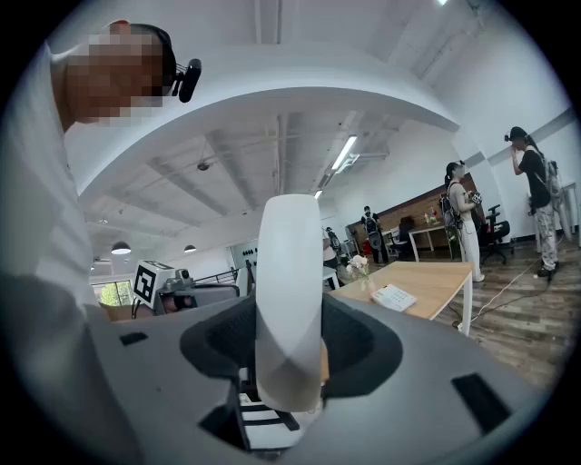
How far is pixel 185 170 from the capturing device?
2.790m

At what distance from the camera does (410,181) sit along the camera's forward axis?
2634mm

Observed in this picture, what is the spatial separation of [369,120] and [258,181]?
354.0 centimetres

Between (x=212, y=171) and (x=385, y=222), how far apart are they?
17.620 ft

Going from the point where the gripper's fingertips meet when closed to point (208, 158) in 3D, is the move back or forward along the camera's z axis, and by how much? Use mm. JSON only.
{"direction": "forward", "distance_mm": 1831}

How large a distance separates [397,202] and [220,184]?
5.296m

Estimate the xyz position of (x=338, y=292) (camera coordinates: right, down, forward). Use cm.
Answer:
(40.8, 53.8, 107.2)

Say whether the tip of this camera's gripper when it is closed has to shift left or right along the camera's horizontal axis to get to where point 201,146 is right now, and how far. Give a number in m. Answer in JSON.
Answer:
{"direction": "left", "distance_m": 1.790}

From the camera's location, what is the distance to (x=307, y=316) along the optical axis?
84 millimetres

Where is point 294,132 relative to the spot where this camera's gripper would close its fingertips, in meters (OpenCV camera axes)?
(0.101, -2.126, 2.450)

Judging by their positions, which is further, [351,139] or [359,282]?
[351,139]

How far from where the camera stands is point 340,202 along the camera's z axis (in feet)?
20.016

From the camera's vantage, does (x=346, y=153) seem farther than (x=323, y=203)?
No

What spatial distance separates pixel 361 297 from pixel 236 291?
93.8 centimetres

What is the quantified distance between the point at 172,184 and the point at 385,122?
5.544 meters

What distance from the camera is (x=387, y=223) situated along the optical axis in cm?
385.1

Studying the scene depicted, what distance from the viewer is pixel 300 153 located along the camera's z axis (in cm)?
328.6

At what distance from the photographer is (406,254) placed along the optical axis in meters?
2.959

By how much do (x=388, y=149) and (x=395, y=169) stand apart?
1.916 ft

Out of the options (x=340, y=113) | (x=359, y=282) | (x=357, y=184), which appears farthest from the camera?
(x=357, y=184)

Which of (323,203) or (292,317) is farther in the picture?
(323,203)

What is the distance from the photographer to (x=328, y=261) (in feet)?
7.623

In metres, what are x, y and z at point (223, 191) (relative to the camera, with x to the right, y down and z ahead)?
(-2.287, -1.329, 4.372)

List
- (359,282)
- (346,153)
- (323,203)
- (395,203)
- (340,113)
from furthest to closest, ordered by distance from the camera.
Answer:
(323,203), (395,203), (346,153), (340,113), (359,282)

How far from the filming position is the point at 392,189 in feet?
10.751

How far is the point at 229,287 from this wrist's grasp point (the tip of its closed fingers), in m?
0.144

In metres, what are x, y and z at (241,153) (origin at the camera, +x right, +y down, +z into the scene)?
(-1.131, -1.778, 2.886)
